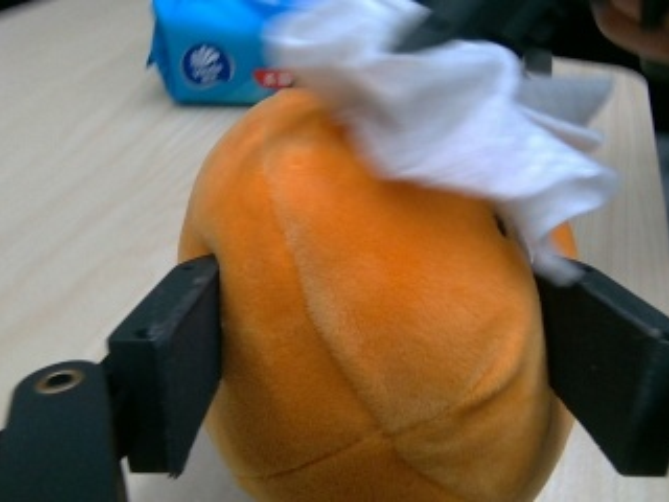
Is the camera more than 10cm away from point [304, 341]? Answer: Nope.
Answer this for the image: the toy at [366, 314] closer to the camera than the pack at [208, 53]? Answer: Yep.
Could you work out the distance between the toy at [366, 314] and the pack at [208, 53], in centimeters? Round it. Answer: roughly 28cm
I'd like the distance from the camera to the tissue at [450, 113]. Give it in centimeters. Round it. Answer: That's 8cm.
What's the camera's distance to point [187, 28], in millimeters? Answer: Around 287mm.
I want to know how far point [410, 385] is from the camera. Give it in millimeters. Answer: Maybe 71mm.
